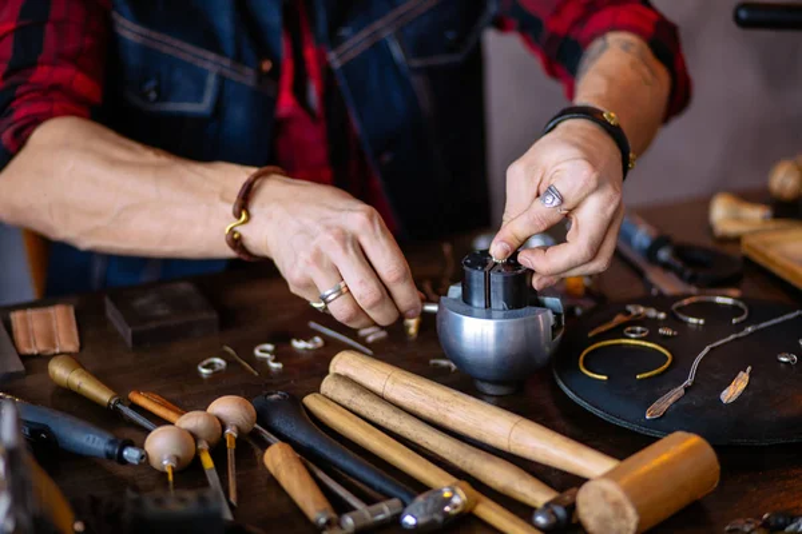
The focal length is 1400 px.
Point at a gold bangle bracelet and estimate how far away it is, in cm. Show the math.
Pixel: (630, 343)
Edge pixels: (579, 358), (673, 357)
Span in pixels = √((673 − 579)² + (358 − 357)²) = 94 px
Physical span ≈ 6.2 cm
Depth = focal length × physical span / span in pixels = 1400 × 6.2 / 94 = 92.3 cm
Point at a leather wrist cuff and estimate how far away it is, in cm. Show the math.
Pixel: (245, 214)
Edge pixels: (237, 255), (259, 168)
Span in pixels = √((259 − 237)² + (255 − 168)²) = 90 px
Physical span ≈ 6.4 cm
Depth = focal length × physical span / span in pixels = 1400 × 6.4 / 90 = 99.6 cm
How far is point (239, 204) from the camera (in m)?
0.999
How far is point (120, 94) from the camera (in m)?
1.220
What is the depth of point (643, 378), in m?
0.879
